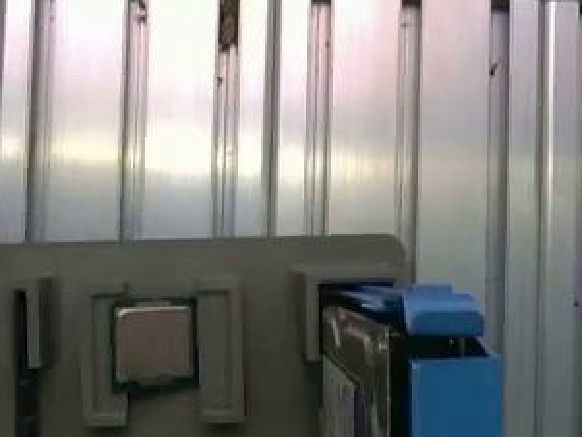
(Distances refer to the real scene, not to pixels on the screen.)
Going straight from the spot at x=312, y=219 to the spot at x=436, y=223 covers 54 millimetres.
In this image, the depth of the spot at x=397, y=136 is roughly 342 millimetres.
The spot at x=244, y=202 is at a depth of 333 millimetres.
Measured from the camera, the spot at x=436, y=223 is 339 millimetres away.
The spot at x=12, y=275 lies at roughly 314 millimetres from the camera.
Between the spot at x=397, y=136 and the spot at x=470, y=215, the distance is 47 millimetres.
